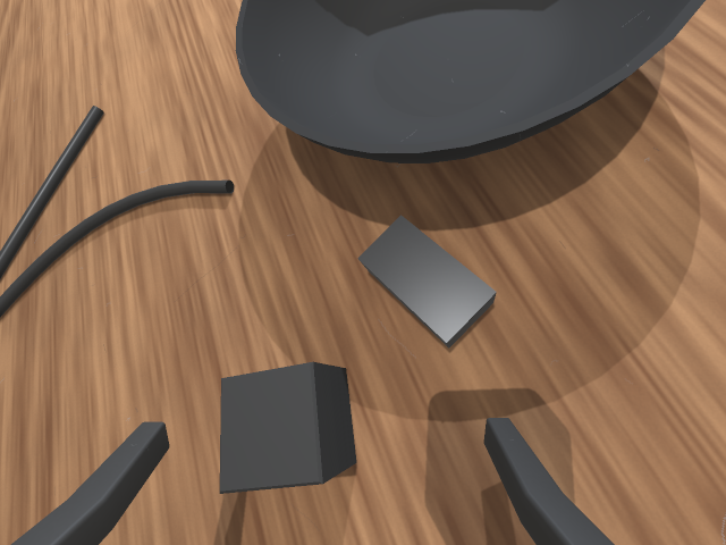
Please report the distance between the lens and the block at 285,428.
96mm
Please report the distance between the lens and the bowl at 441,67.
155mm
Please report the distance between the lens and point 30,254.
202mm
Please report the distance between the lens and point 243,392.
103mm
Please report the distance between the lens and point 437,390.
117mm
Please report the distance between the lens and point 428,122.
148mm
